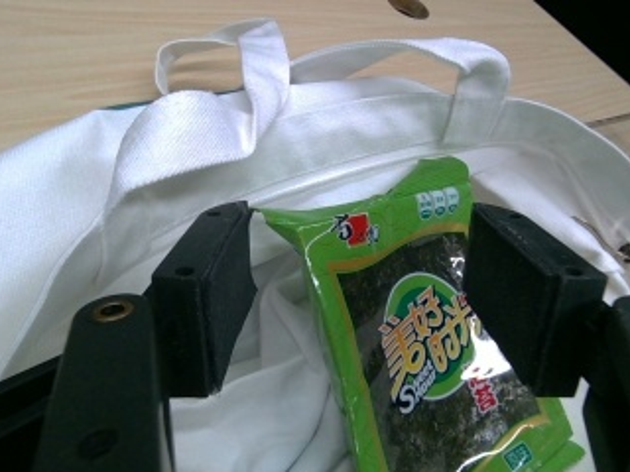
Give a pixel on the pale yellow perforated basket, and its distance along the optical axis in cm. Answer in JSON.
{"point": null, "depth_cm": null}
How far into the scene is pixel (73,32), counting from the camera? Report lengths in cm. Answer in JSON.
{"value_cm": 29.0}
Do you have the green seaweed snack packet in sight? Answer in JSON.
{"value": true}
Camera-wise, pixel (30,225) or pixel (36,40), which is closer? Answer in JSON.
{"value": "pixel (30,225)"}
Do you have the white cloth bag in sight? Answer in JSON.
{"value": true}
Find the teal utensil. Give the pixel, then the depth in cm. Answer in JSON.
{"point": null, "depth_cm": null}
